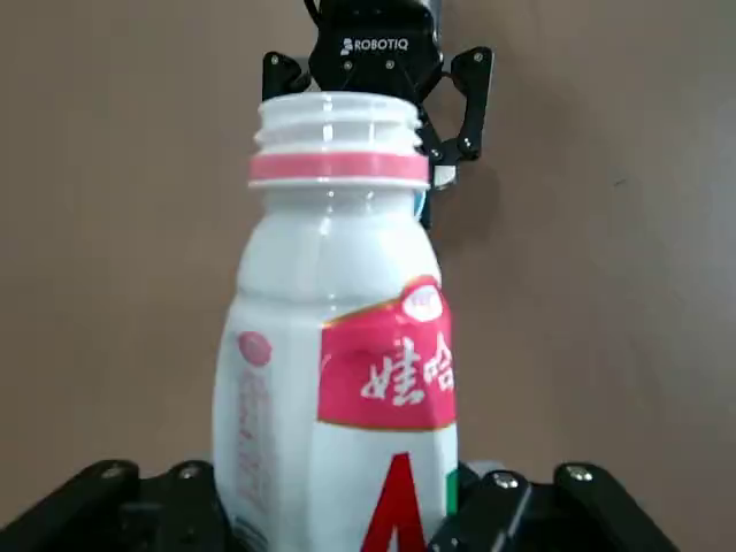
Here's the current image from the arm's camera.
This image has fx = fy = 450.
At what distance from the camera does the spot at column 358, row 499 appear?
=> 0.085 m
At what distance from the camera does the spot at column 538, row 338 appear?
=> 0.273 m
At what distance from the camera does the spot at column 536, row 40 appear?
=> 0.381 m
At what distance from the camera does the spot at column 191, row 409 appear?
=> 0.265 m
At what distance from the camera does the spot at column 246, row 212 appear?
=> 0.321 m
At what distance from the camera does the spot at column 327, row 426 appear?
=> 0.083 m
